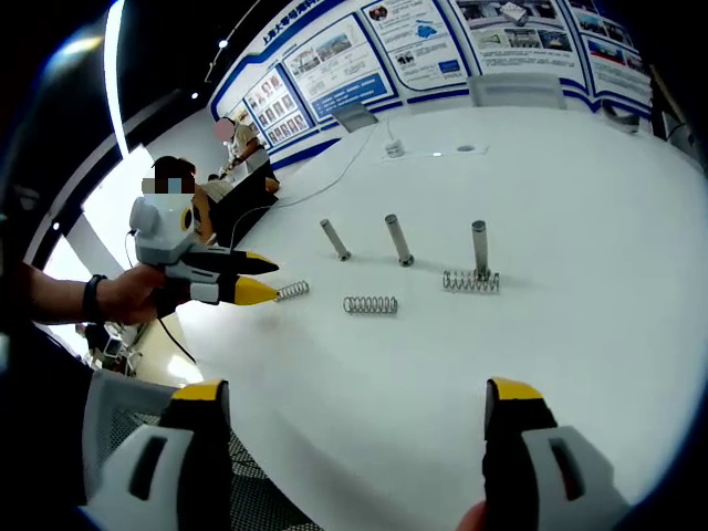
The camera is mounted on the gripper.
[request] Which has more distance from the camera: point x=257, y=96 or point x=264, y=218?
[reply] point x=257, y=96
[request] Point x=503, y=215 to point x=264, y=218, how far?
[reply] about 55.1 centimeters
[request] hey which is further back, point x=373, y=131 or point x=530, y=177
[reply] point x=373, y=131
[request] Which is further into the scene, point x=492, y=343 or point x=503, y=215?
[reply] point x=503, y=215
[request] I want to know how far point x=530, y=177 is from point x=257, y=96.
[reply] about 373.9 centimeters
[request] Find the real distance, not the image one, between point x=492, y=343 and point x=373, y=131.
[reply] about 100.1 centimeters
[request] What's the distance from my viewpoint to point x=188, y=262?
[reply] about 22.6 centimeters
